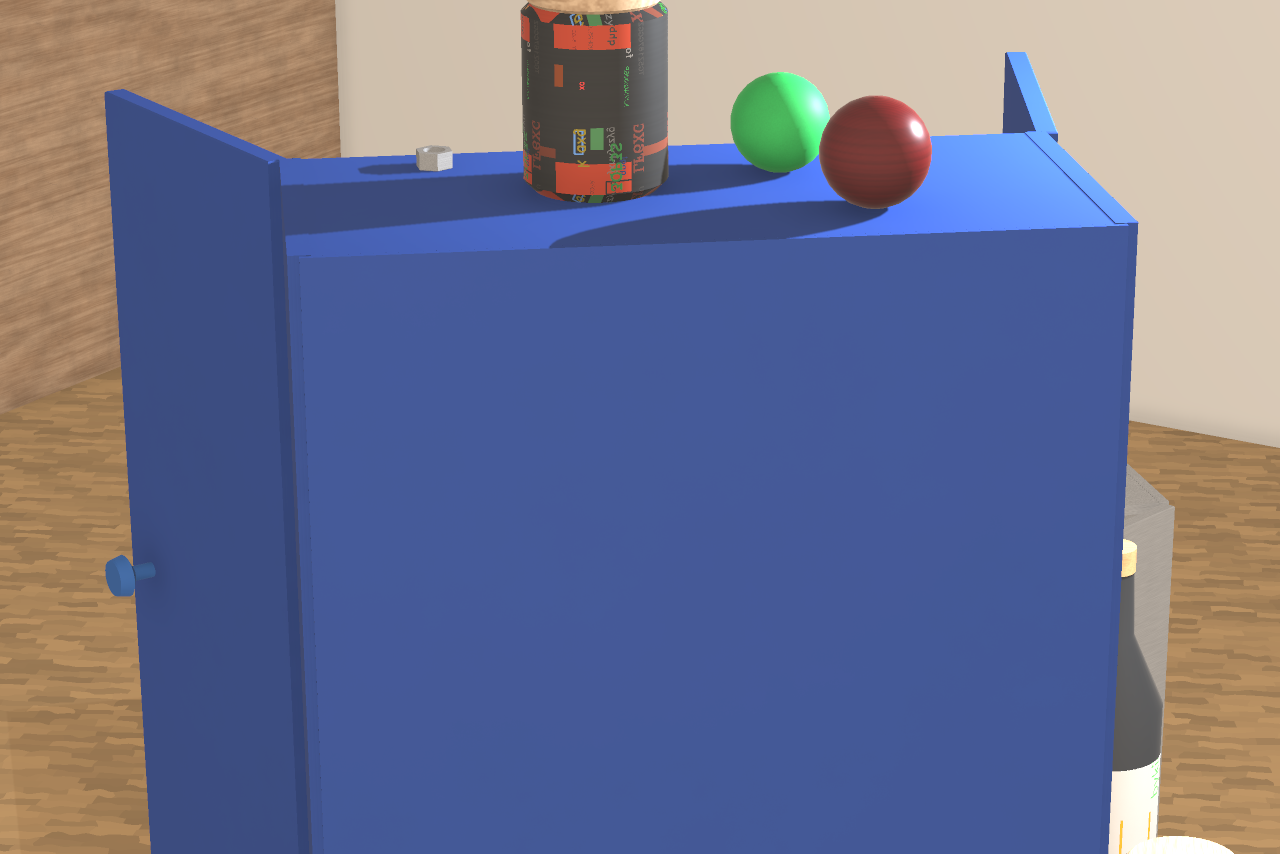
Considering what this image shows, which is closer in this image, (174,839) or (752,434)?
(752,434)

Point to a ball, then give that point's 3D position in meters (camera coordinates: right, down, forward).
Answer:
[875,152], at (0.126, -0.147, 1.717)

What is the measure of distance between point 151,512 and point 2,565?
311.3 cm

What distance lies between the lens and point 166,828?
2174 mm

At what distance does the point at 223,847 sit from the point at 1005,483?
63.2 cm

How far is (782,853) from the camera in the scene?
5.960ft

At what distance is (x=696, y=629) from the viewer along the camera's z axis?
176.5 cm

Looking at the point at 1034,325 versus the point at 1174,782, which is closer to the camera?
the point at 1034,325

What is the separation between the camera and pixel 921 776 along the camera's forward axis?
1.812 m

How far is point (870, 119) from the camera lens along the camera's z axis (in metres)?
1.721

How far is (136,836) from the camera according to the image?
4207 mm

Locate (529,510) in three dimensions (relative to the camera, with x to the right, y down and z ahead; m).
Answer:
(-0.060, 0.045, 1.730)

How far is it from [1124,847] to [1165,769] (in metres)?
2.209

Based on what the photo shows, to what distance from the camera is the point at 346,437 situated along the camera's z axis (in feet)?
5.588

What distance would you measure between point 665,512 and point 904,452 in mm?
134

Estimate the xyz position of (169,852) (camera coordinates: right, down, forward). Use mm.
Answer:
(-320, 289, 2177)

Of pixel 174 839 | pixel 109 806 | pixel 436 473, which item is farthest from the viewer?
pixel 109 806

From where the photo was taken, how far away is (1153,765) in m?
2.211
